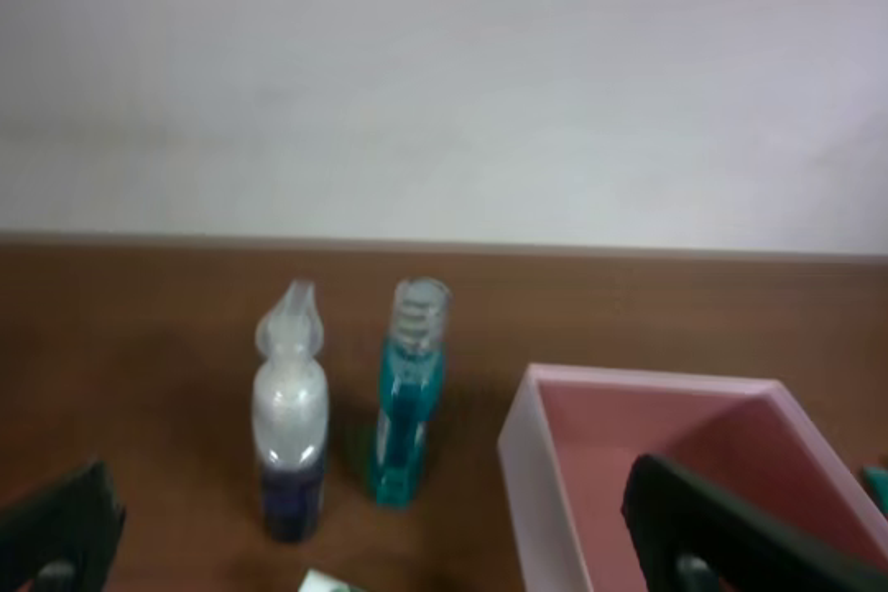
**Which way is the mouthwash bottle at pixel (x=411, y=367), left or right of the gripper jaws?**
right

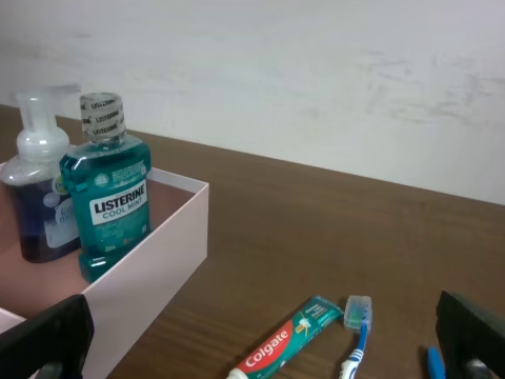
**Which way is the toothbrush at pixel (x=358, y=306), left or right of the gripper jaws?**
right

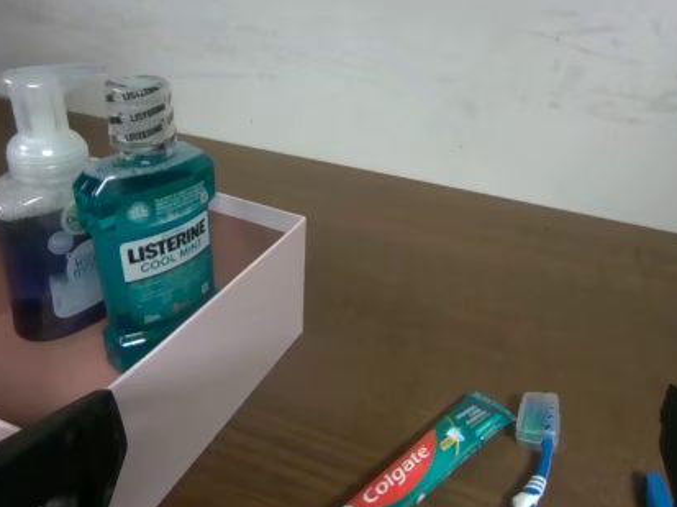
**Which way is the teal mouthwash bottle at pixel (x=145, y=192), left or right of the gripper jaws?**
left

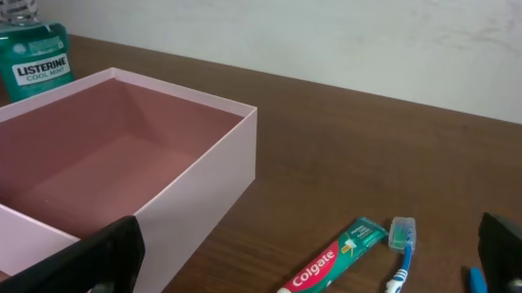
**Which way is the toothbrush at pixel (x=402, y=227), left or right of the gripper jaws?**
right

